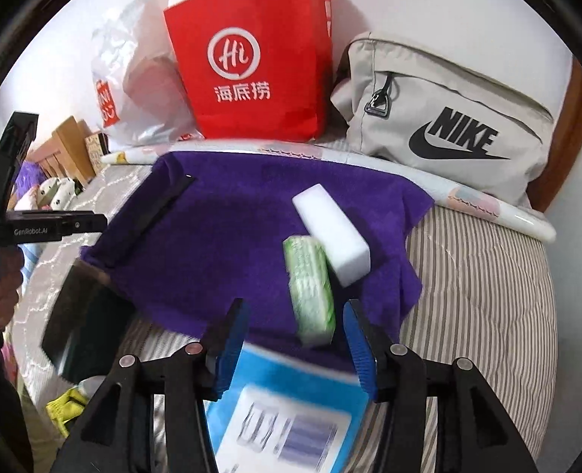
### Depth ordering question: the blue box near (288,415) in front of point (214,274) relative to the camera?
Yes

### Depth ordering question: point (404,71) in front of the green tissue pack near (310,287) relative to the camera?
No

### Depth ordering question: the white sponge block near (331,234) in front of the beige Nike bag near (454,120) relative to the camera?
Yes

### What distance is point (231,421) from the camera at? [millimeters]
98

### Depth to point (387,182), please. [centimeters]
23.3

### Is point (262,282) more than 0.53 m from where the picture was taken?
No

